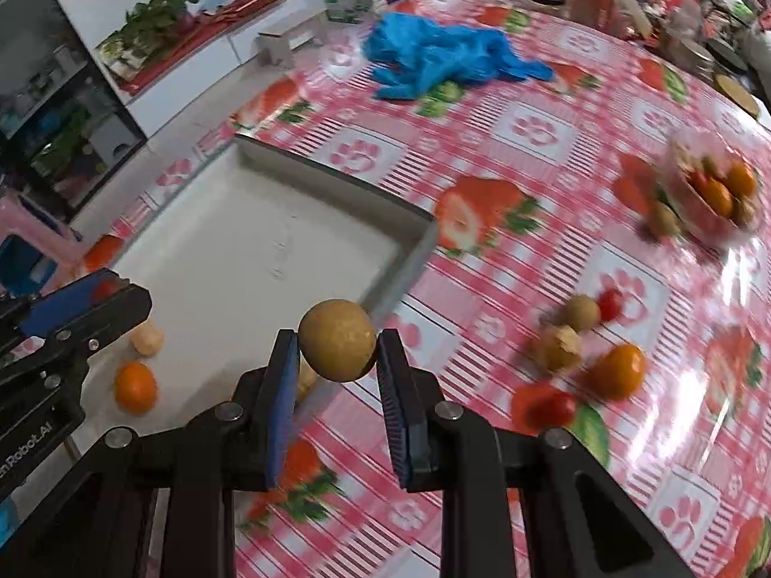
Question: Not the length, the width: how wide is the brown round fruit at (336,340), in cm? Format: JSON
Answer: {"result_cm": 2.4}

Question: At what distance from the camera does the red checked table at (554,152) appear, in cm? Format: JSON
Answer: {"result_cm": 28.0}

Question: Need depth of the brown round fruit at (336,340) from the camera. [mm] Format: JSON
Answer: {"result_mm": 109}

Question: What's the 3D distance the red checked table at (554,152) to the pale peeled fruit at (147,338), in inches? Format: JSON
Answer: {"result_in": 14.6}

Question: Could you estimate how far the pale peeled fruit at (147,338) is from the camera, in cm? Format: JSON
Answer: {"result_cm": 24.1}

